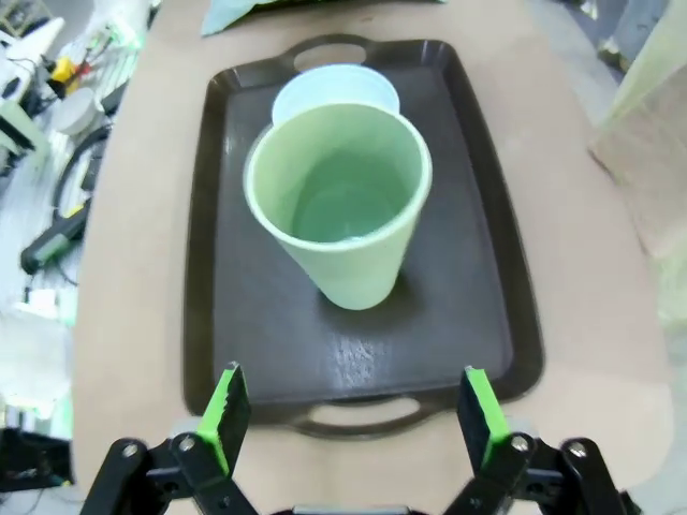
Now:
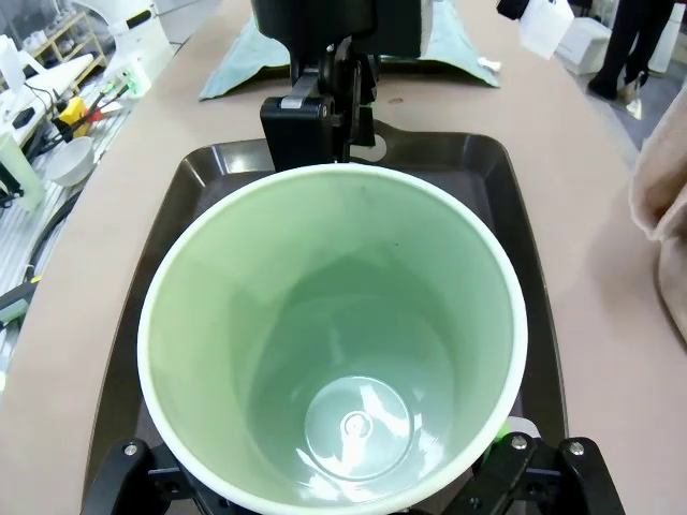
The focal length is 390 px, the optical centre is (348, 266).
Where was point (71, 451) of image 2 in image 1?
[157, 312]
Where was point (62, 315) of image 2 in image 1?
[126, 217]
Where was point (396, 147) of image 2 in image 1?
[373, 53]
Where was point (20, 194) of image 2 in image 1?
[33, 150]
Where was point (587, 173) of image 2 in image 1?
[520, 62]
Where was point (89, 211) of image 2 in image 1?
[127, 137]
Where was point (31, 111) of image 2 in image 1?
[17, 80]
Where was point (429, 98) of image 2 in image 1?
[393, 15]
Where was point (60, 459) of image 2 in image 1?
[148, 324]
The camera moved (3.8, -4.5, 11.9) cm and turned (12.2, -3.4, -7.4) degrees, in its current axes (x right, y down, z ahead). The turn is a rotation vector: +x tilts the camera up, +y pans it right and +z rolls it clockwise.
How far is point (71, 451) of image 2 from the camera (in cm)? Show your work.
Same point in image 1: (157, 312)
Lens distortion: too large to triangulate
Estimated depth ≈ 21.6 cm
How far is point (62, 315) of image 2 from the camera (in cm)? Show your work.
Same point in image 1: (126, 217)
Lens distortion: too large to triangulate
Estimated depth ≈ 28.2 cm
